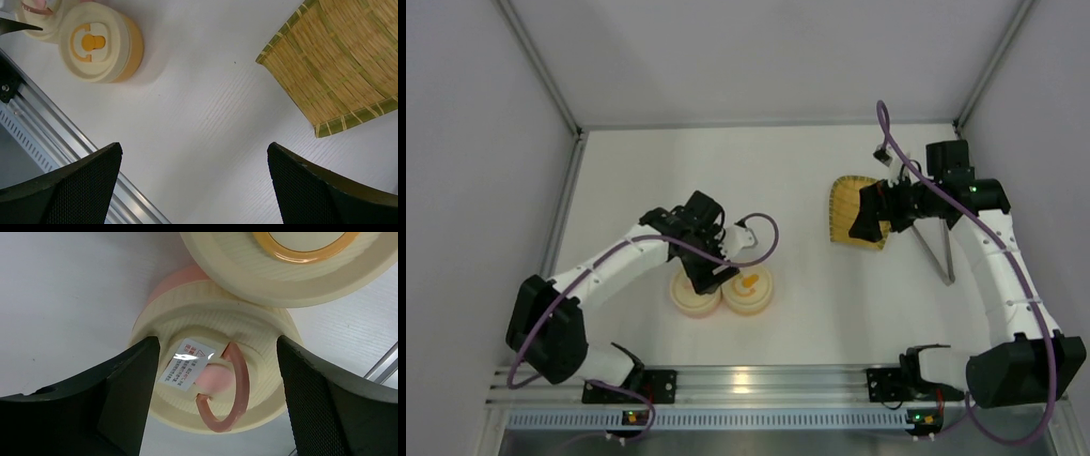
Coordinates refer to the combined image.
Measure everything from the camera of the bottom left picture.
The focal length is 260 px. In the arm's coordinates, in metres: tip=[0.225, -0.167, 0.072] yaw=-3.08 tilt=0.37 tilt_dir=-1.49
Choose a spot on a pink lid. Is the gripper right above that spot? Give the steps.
Pink lid: at (211, 381)
Going straight down, the gripper lands at: (215, 341)
Error right in the image ≈ -0.003 m
Error up in the image ≈ -0.027 m
Image right, in the arm's axes = (cos(yaw), sin(yaw)) = (cos(-3.08), sin(-3.08)) = (-0.998, -0.062)
Image up, in the arm's axes = (-sin(yaw), cos(yaw)) = (0.062, -0.998)
Move = error right * image right + error up * image up = -0.003 * (-0.998, -0.062) + (-0.027) * (0.062, -0.998) = (0.001, 0.027) m
Goal = tip + move = (0.225, -0.167) + (0.001, 0.027) = (0.226, -0.140) m
Distance to move = sqrt(0.001^2 + 0.027^2) = 0.027 m
Lined up (within 0.02 m)? 0.027 >= 0.02, so no
